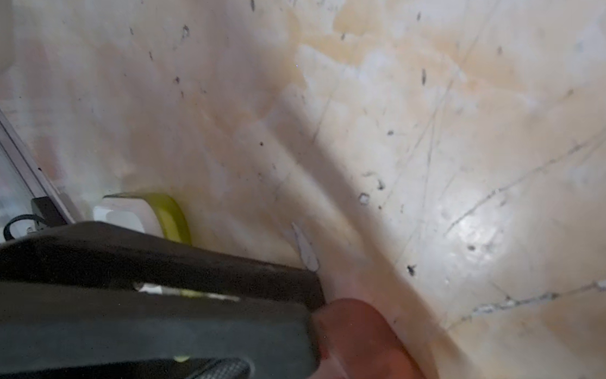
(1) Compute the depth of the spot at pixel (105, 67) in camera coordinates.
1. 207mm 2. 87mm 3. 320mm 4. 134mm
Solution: 1
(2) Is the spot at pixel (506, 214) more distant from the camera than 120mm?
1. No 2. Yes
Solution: 1
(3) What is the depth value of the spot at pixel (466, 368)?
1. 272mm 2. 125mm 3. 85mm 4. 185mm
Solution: 3
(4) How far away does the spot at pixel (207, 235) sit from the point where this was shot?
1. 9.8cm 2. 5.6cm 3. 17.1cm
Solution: 3
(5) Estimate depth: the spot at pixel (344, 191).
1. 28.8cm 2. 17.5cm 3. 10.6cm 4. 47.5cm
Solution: 3
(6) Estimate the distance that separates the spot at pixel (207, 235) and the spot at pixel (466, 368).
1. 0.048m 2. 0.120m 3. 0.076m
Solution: 2
